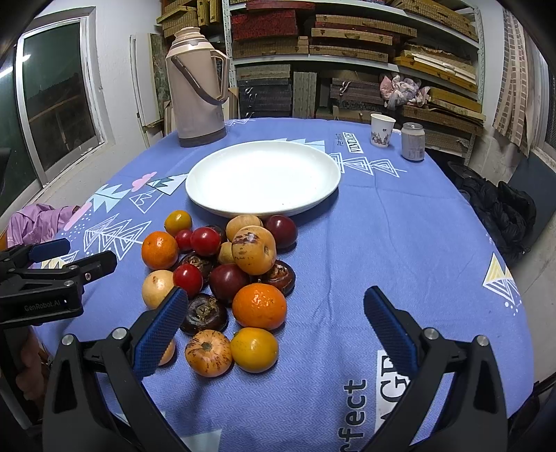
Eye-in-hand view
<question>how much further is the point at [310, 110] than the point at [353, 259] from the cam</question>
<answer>44.0 inches.</answer>
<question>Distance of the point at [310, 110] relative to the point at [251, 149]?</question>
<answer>46.5 inches.</answer>
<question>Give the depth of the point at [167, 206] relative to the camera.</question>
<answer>13.5 inches.</answer>
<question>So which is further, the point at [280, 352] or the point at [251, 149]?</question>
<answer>The point at [251, 149].</answer>
